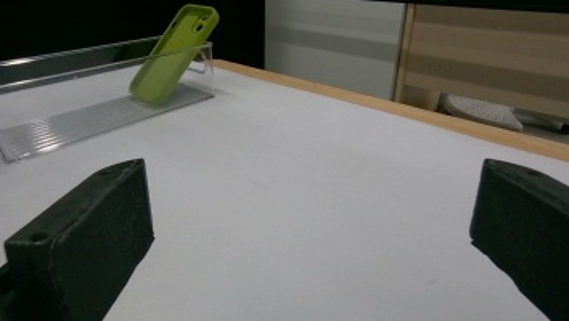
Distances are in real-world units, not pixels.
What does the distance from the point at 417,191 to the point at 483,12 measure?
3.926ft

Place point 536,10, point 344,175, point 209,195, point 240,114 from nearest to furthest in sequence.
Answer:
1. point 209,195
2. point 344,175
3. point 240,114
4. point 536,10

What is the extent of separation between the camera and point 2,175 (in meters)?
0.302

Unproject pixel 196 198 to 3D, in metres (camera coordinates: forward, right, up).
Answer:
(0.277, -0.069, -0.030)

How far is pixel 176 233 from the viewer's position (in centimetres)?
24.1

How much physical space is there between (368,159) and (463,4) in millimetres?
845

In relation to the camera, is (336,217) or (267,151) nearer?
(336,217)

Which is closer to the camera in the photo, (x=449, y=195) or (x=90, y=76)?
(x=449, y=195)

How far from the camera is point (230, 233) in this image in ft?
0.793

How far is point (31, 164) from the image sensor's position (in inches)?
12.62

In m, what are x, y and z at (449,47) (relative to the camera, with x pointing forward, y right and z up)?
(1.311, 0.622, 0.428)

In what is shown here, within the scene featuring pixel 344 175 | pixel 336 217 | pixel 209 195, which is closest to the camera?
pixel 336 217

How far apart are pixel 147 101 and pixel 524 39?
125.4cm

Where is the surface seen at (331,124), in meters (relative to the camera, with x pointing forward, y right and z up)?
(0.401, 0.054, 0.042)

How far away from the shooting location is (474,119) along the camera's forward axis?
1.721m

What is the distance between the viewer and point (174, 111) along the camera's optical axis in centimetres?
43.5

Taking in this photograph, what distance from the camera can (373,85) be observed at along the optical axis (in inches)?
60.80

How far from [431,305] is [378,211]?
83 millimetres

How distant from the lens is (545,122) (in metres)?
1.803

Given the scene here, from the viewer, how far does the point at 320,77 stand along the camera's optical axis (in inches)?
67.30

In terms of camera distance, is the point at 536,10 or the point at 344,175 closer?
the point at 344,175

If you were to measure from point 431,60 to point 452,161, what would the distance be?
1.193 metres

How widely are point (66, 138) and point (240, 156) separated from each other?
0.182 m
